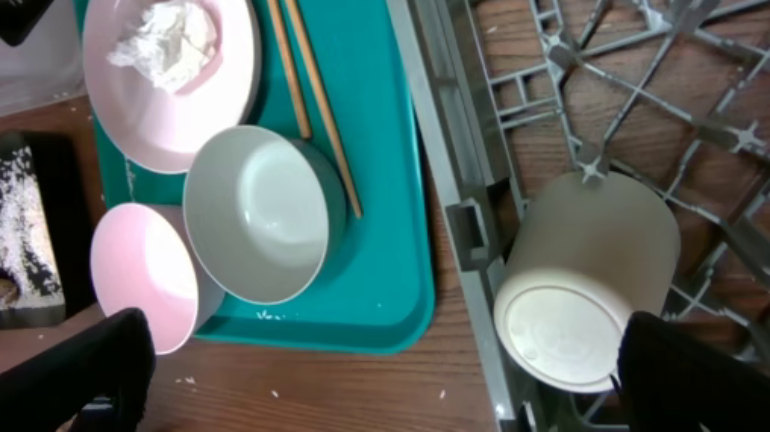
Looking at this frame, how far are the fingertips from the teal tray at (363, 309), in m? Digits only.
0.267
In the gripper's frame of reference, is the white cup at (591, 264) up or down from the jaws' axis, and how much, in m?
down 0.041
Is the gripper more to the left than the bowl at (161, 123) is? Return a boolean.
false
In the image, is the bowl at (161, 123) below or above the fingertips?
above
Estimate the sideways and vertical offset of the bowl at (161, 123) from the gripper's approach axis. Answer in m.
left 0.187, then down 0.073
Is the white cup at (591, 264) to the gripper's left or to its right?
right
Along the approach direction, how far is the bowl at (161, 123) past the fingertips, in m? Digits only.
0.310
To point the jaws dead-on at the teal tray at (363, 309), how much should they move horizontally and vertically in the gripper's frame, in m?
left 0.016, then down 0.174
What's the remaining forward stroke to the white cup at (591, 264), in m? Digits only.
0.078
